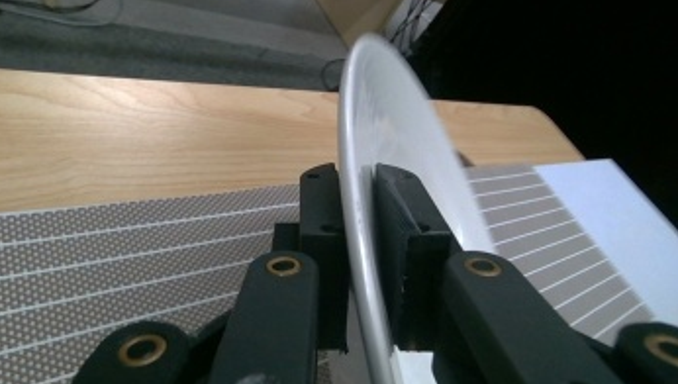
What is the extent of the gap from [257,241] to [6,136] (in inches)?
4.98

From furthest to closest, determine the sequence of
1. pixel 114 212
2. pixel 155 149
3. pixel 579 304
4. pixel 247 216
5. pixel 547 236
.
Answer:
pixel 547 236, pixel 579 304, pixel 155 149, pixel 247 216, pixel 114 212

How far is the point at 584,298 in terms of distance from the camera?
0.306m

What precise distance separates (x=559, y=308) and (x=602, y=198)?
0.640 ft

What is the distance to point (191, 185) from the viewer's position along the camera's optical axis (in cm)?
22.1

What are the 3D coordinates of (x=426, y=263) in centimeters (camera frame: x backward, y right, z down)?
(-8.0, 1.6, 1.3)

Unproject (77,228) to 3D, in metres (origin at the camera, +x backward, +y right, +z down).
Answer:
(-0.156, -0.101, 0.014)

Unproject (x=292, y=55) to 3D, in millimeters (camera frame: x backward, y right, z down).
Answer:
(-1624, -179, -521)

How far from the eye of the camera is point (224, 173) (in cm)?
23.8

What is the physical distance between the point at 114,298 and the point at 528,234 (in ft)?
0.921

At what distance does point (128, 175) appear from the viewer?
0.206 meters

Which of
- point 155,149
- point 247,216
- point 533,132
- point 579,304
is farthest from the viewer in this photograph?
point 533,132

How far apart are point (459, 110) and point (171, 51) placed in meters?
1.125

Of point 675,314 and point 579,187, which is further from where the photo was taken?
point 579,187

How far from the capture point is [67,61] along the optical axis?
3.518ft

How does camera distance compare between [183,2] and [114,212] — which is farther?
[183,2]

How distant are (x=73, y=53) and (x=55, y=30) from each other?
0.096 metres

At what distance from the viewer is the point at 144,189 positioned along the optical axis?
205 millimetres

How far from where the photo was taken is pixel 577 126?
3.543 ft

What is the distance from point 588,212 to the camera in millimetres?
396

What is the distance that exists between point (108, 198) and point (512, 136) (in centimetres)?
40.8

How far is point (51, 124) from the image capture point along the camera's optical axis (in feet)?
0.659

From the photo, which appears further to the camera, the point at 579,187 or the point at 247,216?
the point at 579,187
